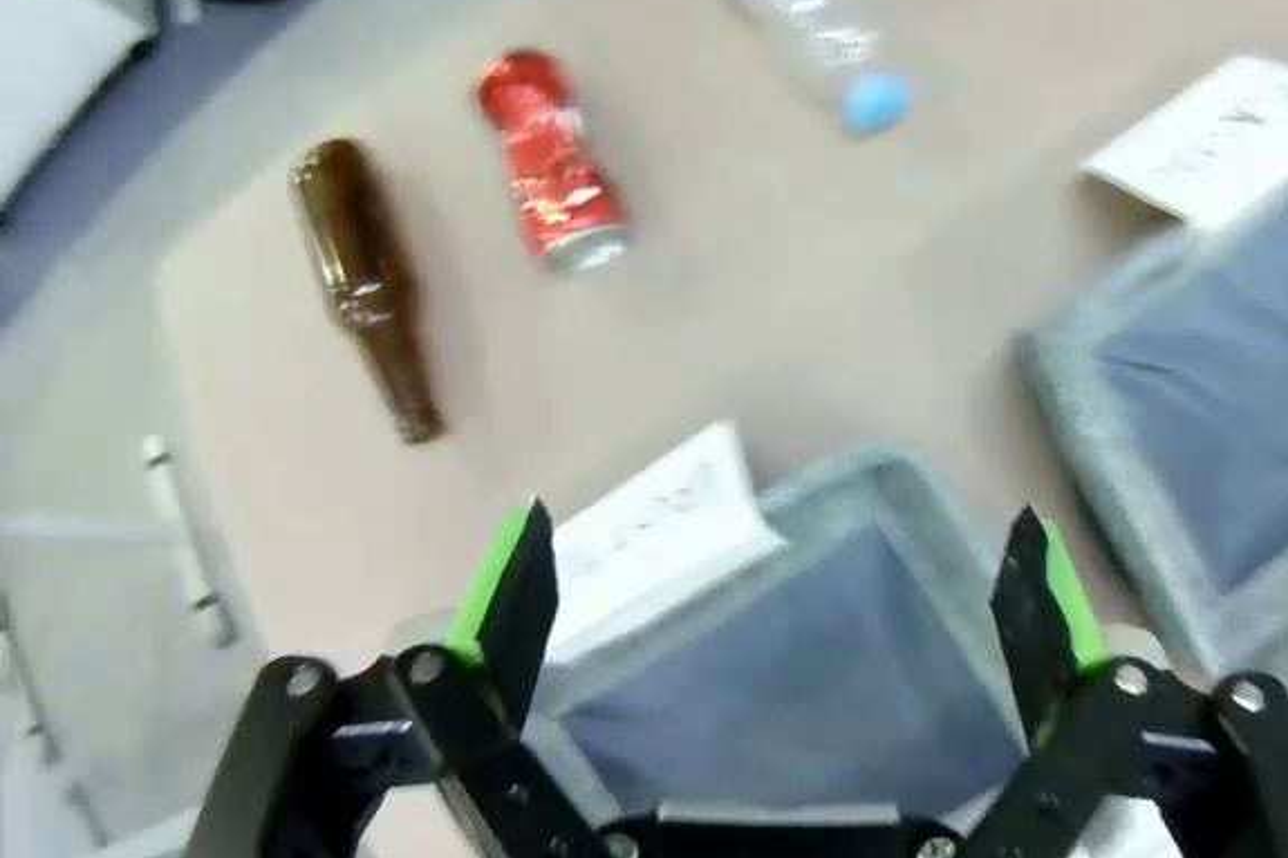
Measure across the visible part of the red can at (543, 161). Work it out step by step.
Actual span ≈ 4.4 cm
Endpoints: (510, 173), (586, 148)
Apparent span = sqrt((586 - 510)^2 + (173 - 148)^2) = 80 px
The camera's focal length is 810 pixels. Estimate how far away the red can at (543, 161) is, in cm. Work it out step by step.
Depth = focal length * actual span / apparent span = 810 * 4.4 / 80 = 44.6 cm
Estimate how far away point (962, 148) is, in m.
0.43
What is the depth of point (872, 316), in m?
0.43
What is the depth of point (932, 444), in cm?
41.2
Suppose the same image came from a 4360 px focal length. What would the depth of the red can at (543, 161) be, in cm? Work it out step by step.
Depth = focal length * actual span / apparent span = 4360 * 4.4 / 80 = 239.8 cm
